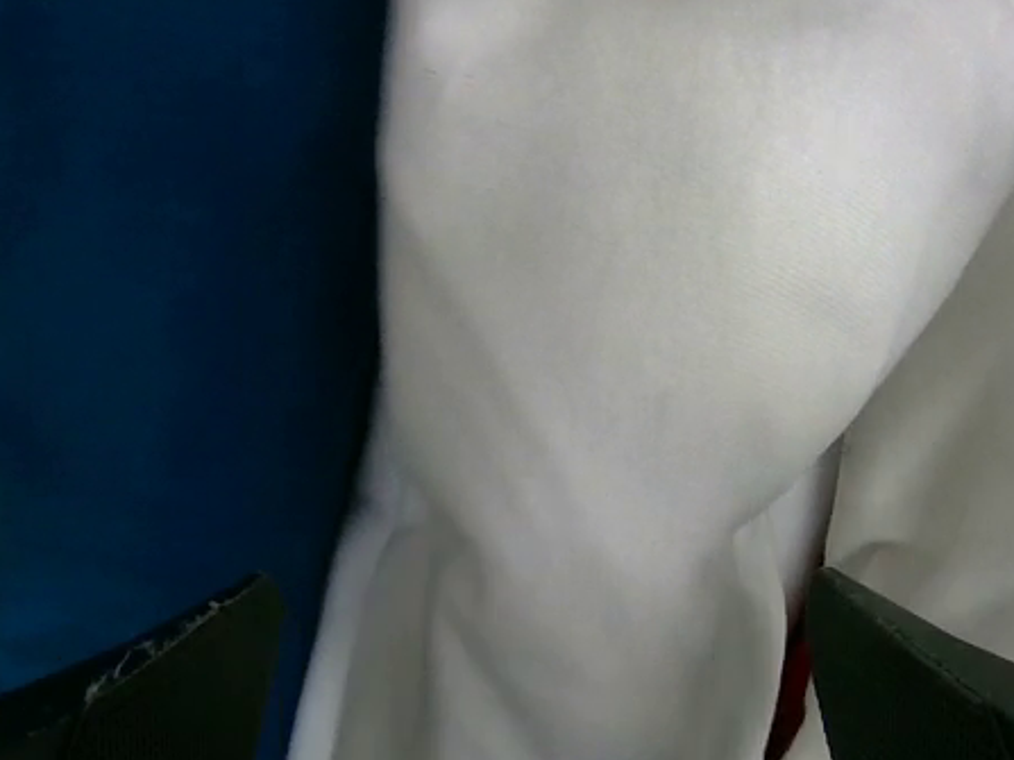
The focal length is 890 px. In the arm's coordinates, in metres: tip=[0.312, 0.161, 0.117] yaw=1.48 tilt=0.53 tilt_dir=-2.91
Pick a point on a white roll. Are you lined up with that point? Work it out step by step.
White roll: pixel (624, 341)
Spot straight below the gripper: (535, 593)
Error right in the picture ≈ 0.015 m
Error up in the picture ≈ 0.045 m
Picture right, in the arm's axes = (cos(yaw), sin(yaw)) = (cos(1.48), sin(1.48)) = (0.091, 0.996)
Picture up, in the arm's axes = (-sin(yaw), cos(yaw)) = (-0.996, 0.091)
Move = error right × picture right + error up × picture up = 0.015 × (0.091, 0.996) + 0.045 × (-0.996, 0.091) = (-0.043, 0.019) m
New position = tip + move = (0.312, 0.161) + (-0.043, 0.019) = (0.269, 0.180) m
Length of the move = √((-0.043)² + 0.019²) = 0.047 m
Lined up (within 0.02 m)? 0.047 ≥ 0.02, so no
